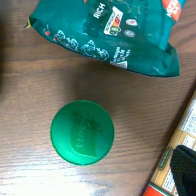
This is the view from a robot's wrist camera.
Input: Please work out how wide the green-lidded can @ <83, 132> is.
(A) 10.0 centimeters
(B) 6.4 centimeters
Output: B
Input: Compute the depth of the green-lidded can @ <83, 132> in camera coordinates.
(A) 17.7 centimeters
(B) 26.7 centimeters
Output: A
